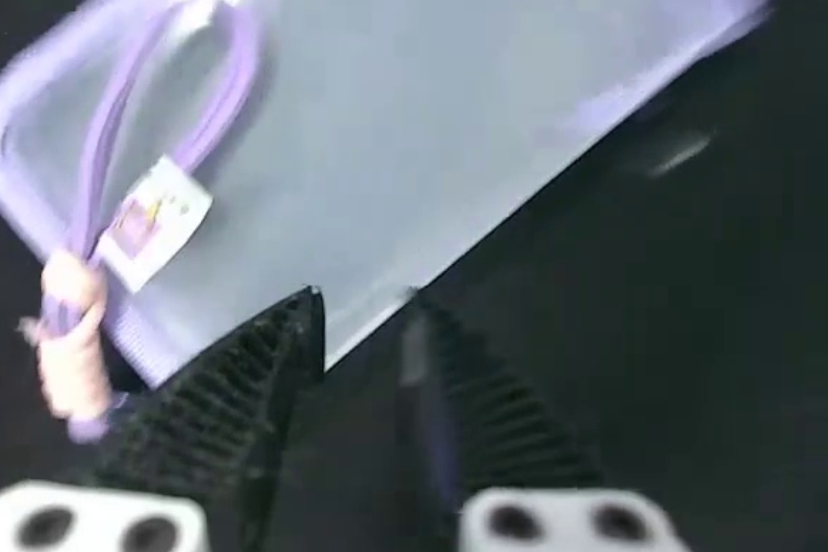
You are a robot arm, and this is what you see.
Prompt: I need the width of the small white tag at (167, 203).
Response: Approx. 2.2 centimeters

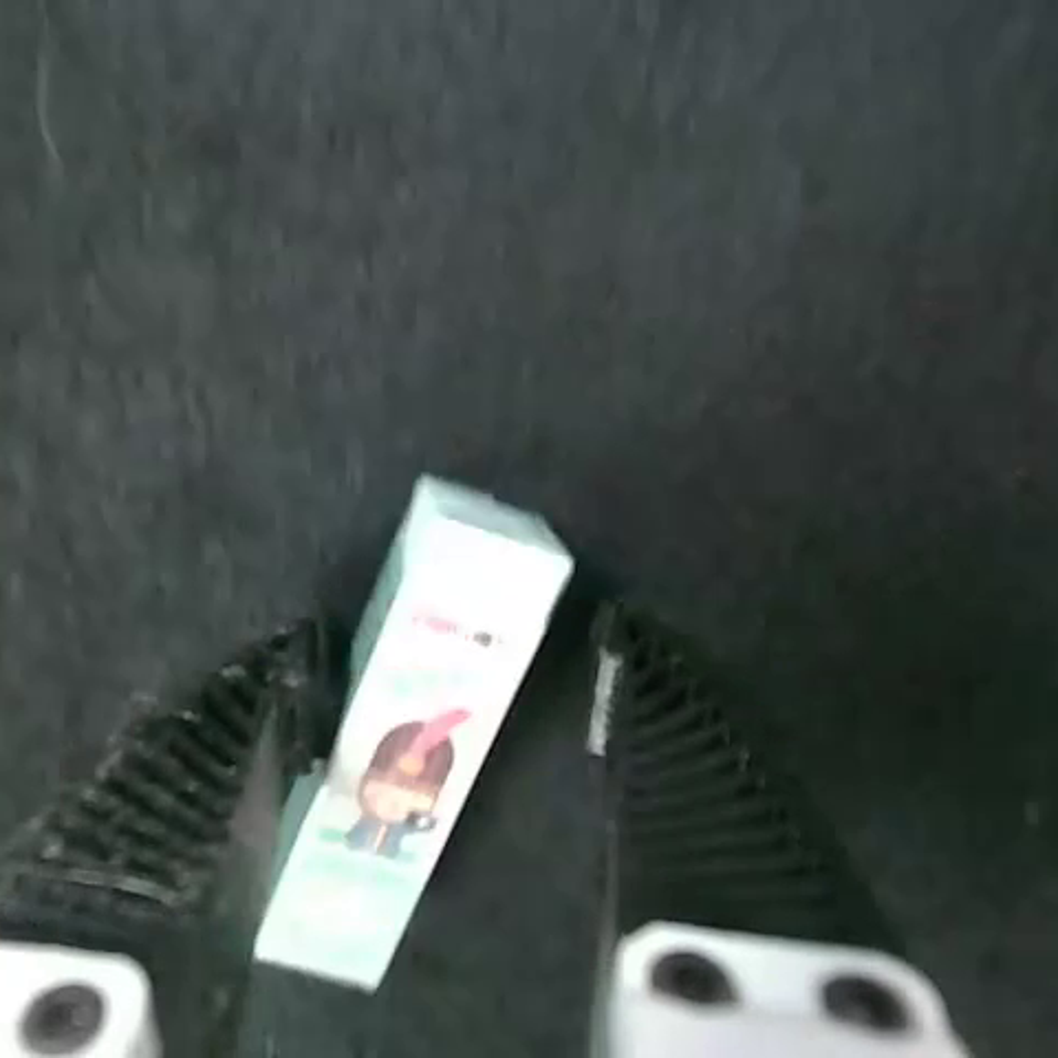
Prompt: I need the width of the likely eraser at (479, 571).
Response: Approx. 1.6 centimeters

